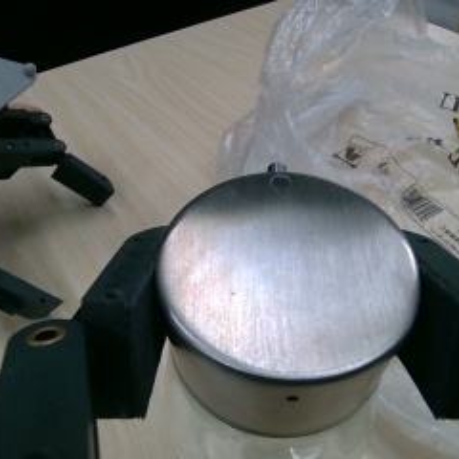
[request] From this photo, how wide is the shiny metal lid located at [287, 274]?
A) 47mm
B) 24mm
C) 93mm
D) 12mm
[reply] A) 47mm
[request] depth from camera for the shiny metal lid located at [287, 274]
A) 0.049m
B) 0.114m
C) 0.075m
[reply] C) 0.075m
